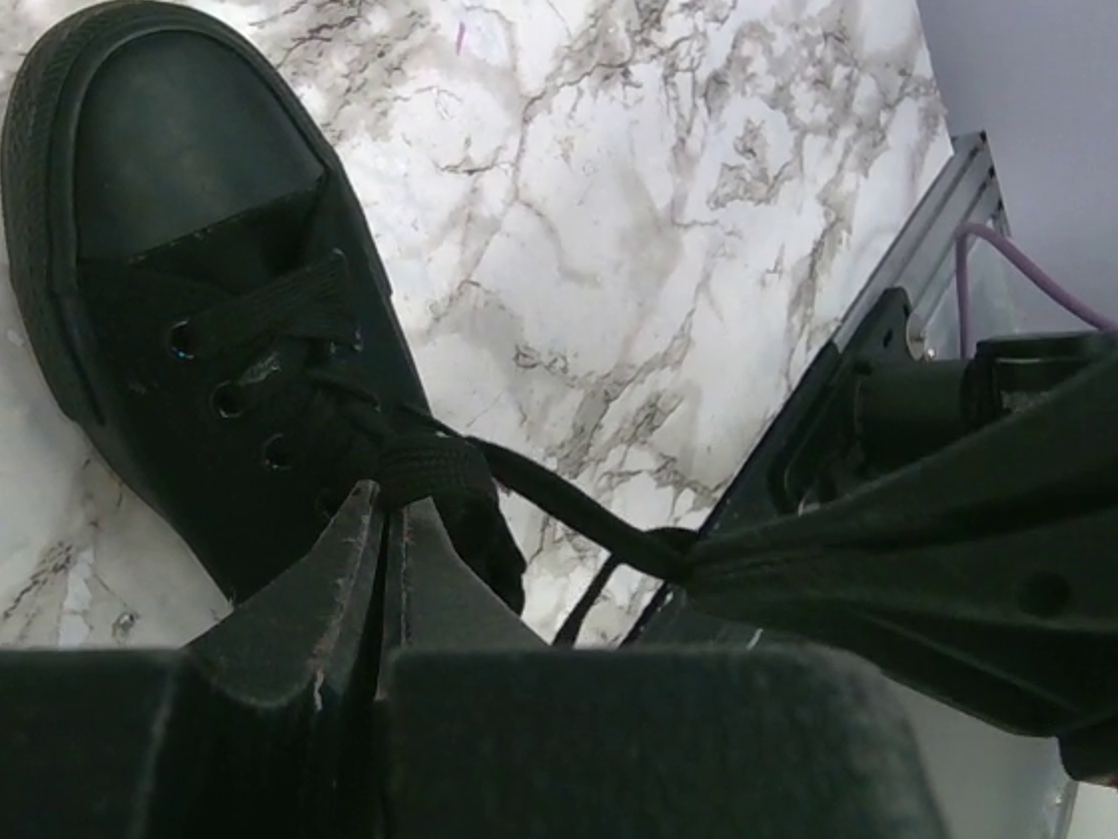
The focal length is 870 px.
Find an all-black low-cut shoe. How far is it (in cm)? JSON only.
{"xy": [192, 256], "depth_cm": 17.9}
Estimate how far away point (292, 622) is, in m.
0.085
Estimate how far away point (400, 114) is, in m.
0.279
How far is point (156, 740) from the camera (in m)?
0.032
